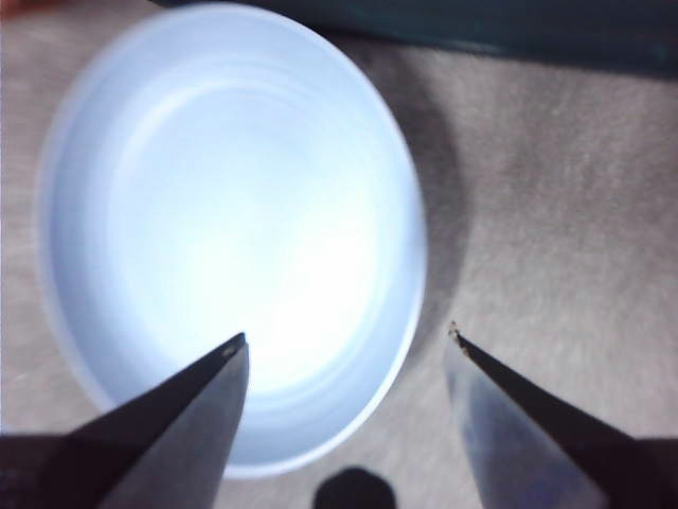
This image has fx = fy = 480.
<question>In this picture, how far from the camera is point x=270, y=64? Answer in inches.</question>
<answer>The depth is 8.2 in.</answer>
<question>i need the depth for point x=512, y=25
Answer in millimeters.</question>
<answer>Roughly 178 mm from the viewpoint.</answer>
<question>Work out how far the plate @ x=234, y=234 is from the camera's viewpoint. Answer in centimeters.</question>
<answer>I'd estimate 23.3 cm.</answer>
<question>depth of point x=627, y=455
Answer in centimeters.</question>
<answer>Its depth is about 6.1 cm.</answer>
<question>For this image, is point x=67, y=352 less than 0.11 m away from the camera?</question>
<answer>no</answer>
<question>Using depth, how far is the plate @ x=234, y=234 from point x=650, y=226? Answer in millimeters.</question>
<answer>~174 mm</answer>
